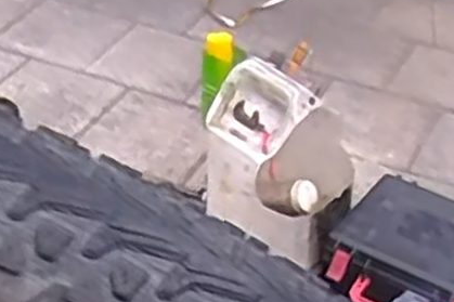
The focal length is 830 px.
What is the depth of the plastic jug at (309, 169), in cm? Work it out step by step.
Opposite edges: (261, 204), (340, 125)
Physical size ≈ 18.5 cm
Size in the image = √((340 − 261)² + (204 − 125)²) = 112 px
Depth = focal length × physical size ÷ size in the image = 830 × 18.5 ÷ 112 = 137.1 cm
